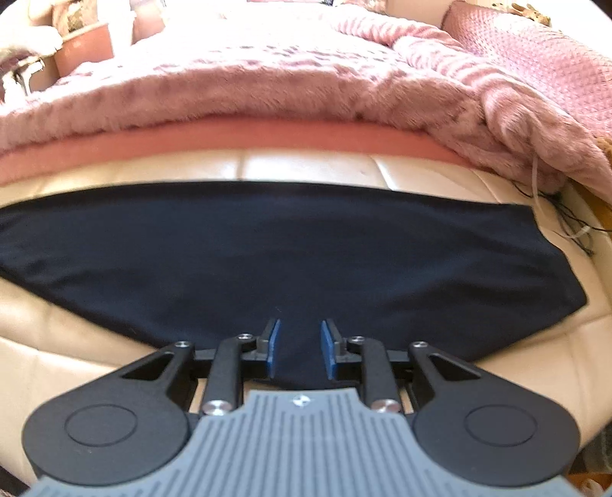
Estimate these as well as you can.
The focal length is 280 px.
**So how far away from us is the pants located at (268,252) in this picture? Answer in a sentence.**
The depth is 10.6 inches.

**Measure the straight-line distance from the point at (412,187) to the pants located at (268,252). Tell me briefly.**
approx 9.1 inches

**Any idea how far the point at (181,471) is from the point at (282,222)? Answer in a sentence.**
I'd say 10.6 inches.

**What's the camera's distance to the point at (289,149)? Answer in a sentence.**
The camera is 16.6 inches from the point at (289,149).

**Could you estimate how far the point at (412,187) is from the camera? Tell me briefly.**
14.6 inches, roughly.

